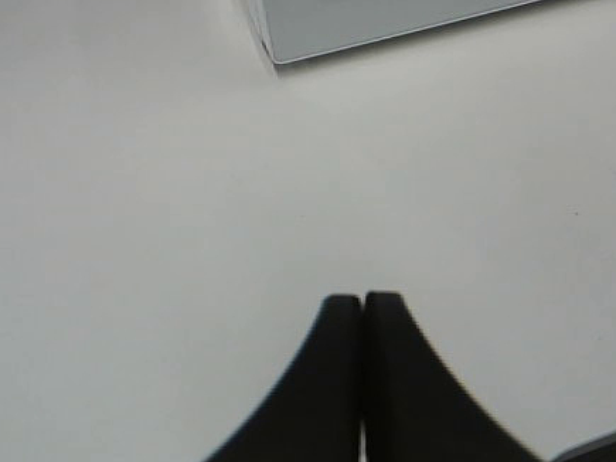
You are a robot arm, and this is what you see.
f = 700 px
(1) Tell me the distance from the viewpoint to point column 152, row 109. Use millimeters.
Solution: about 530 mm
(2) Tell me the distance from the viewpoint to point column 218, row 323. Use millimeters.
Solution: about 414 mm
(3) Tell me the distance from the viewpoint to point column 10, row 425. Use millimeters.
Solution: about 392 mm
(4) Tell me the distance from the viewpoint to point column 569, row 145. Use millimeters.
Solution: about 464 mm
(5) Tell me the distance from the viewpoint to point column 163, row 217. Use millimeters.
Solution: about 466 mm
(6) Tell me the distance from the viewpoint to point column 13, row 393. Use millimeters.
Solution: about 403 mm
